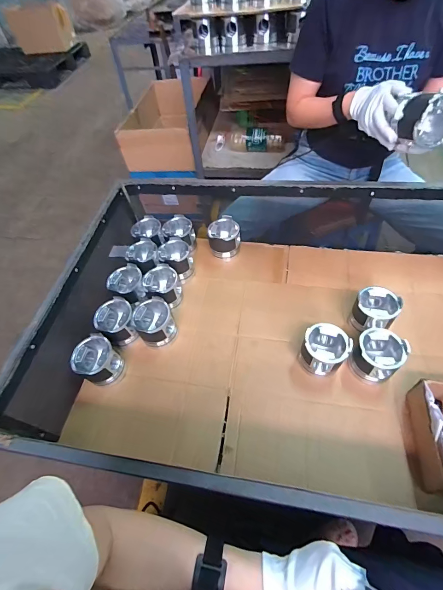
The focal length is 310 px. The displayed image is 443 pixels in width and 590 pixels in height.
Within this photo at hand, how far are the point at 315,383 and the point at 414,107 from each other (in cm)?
63.8

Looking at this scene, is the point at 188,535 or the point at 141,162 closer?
the point at 188,535

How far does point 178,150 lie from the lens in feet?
4.790

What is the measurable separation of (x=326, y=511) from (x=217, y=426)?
32.2 cm

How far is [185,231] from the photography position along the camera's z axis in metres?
0.966

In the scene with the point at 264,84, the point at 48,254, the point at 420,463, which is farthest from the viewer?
the point at 48,254

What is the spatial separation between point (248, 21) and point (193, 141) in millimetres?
458

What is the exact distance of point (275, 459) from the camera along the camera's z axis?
65.7cm

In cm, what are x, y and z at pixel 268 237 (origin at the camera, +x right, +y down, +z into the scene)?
(17.5, -21.7, 114.8)

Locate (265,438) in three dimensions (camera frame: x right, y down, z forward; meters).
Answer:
(0.098, 0.318, 0.679)

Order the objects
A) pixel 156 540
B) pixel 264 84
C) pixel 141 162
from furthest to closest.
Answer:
pixel 141 162 > pixel 264 84 > pixel 156 540

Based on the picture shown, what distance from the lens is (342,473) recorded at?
0.629 meters

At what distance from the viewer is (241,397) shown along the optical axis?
724 millimetres

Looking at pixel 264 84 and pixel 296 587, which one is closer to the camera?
pixel 296 587

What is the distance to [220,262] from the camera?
3.296ft

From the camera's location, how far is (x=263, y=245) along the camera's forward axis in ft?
3.405

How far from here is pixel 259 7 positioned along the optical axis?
1.027 m

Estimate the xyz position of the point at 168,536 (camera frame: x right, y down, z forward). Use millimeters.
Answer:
(-65, 293, 371)

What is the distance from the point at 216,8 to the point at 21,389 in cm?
130.0

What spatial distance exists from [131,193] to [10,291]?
1169 mm

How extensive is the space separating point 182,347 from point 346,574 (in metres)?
0.563

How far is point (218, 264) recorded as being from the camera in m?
1.001

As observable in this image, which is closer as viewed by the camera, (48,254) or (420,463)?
(420,463)
